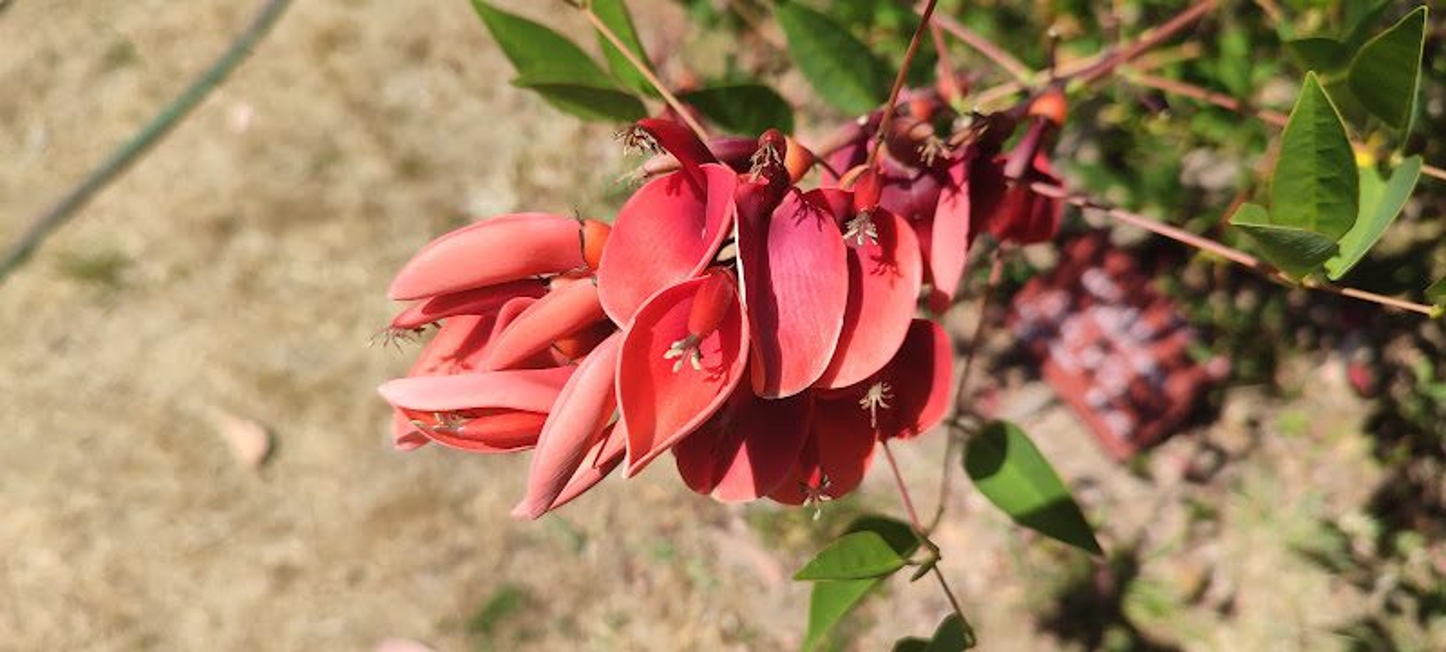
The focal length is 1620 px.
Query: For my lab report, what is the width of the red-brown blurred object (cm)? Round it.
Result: 10 centimetres.
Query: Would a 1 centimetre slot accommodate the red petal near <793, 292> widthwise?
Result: No.
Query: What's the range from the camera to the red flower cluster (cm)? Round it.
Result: 36 centimetres.
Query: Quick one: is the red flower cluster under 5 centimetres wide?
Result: No.
